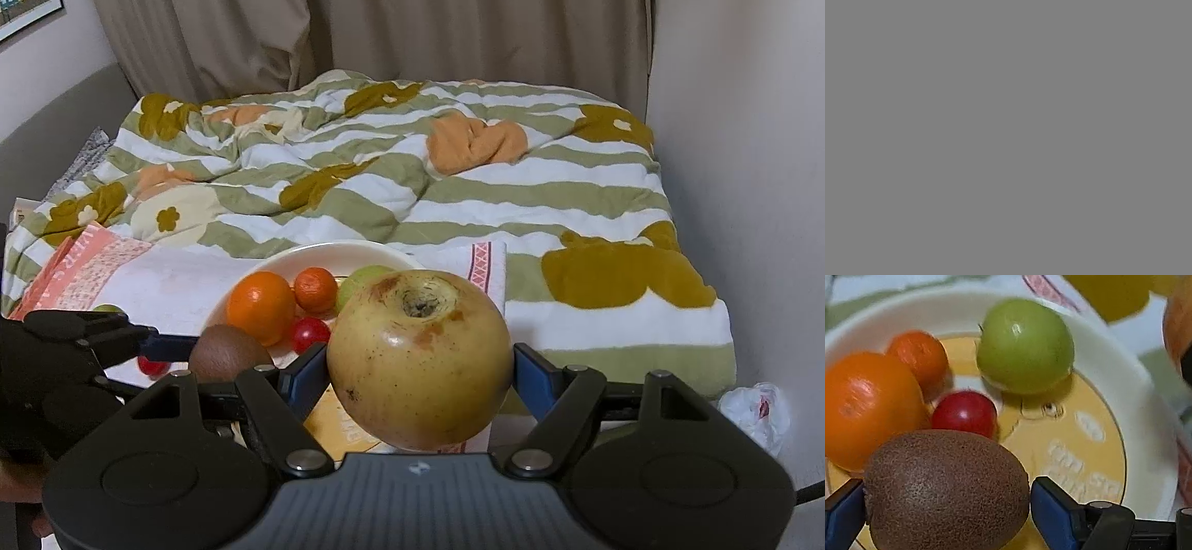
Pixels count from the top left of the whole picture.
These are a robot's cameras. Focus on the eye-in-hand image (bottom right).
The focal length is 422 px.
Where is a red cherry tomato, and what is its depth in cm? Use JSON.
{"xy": [964, 414], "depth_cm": 20.6}
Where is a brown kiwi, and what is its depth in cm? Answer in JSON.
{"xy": [946, 501], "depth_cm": 13.1}
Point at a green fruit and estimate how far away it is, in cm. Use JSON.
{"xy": [1026, 344], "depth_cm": 21.4}
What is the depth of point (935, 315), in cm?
26.0
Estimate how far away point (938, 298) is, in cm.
25.7
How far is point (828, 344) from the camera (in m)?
0.227
